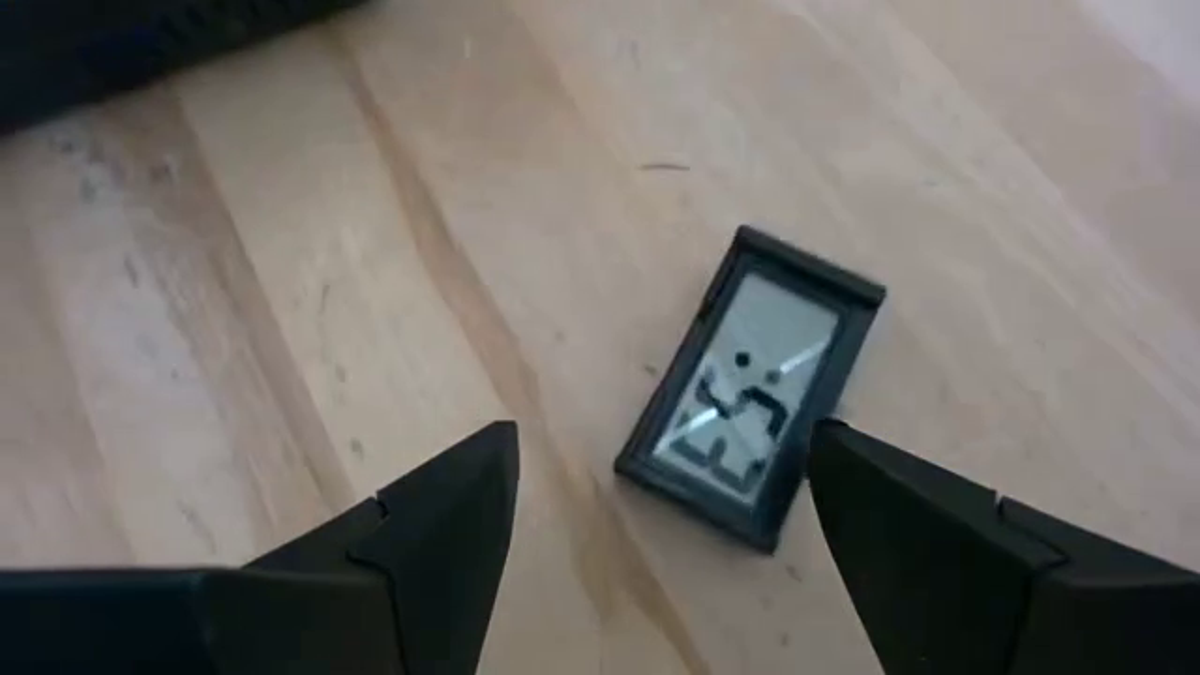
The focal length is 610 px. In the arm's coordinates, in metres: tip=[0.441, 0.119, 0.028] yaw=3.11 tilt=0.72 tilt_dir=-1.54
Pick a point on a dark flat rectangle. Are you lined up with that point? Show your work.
Dark flat rectangle: at (754, 390)
Where the gripper would land if lowered straight down: (660, 456)
Offset right in the picture ≈ 0.021 m
Offset up in the picture ≈ 0.014 m
Picture right, in the arm's axes = (cos(yaw), sin(yaw)) = (cos(3.11), sin(3.11)) = (-1.000, 0.032)
Picture up, in the arm's axes = (-sin(yaw), cos(yaw)) = (-0.032, -1.000)
Move = offset right × picture right + offset up × picture up = 0.021 × (-1.000, 0.032) + 0.014 × (-0.032, -1.000) = (-0.021, -0.013) m
Goal = tip + move = (0.441, 0.119) + (-0.021, -0.013) = (0.420, 0.106) m
Length of the move = √((-0.021)² + (-0.013)²) = 0.025 m
Lined up (within 0.02 m)? 0.025 ≥ 0.02, so no
